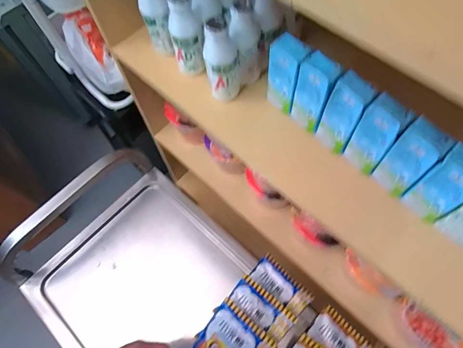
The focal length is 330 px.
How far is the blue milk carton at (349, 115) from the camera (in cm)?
47.0
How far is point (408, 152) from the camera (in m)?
0.420
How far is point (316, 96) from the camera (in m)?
0.470
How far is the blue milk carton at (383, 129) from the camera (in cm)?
45.2
